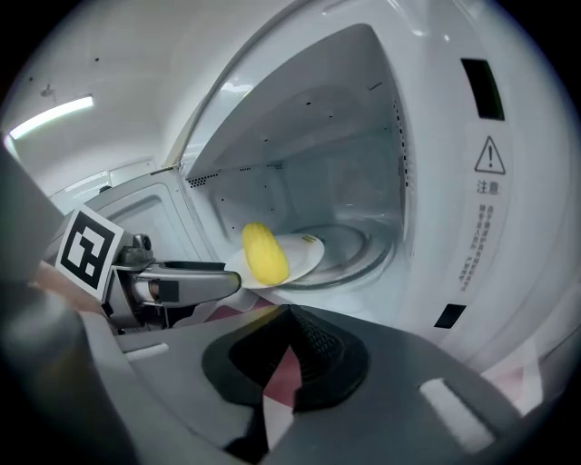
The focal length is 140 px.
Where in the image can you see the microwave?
(514, 272)

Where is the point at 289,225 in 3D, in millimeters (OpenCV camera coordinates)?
(-7, -26, 371)

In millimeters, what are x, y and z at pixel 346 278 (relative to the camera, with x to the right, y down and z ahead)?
(59, 46, 139)

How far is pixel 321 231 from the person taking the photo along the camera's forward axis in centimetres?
28.2

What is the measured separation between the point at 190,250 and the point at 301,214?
29.9cm

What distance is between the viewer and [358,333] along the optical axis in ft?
0.206

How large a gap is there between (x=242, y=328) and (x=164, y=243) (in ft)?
0.758

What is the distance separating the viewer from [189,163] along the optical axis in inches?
6.27

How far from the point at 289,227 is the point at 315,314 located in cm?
28.6

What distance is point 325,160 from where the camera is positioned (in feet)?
0.969

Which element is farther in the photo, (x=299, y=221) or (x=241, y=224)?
(x=299, y=221)

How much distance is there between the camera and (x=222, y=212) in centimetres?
25.3

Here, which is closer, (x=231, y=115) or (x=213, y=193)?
(x=231, y=115)

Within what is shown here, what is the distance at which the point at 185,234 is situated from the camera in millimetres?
210

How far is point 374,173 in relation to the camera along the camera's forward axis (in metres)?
0.248

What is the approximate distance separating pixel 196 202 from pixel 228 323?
0.729 ft

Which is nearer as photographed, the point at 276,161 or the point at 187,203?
the point at 187,203

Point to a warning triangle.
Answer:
[488,154]

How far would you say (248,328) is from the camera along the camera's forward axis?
0.069 metres
